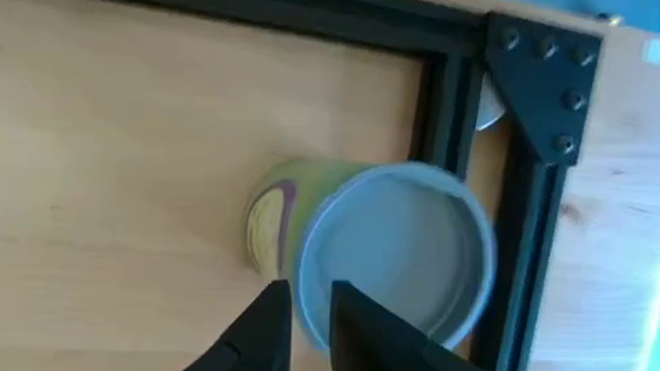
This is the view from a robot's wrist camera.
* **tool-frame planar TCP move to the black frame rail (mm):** right by 98 and up by 54
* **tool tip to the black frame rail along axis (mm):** 99
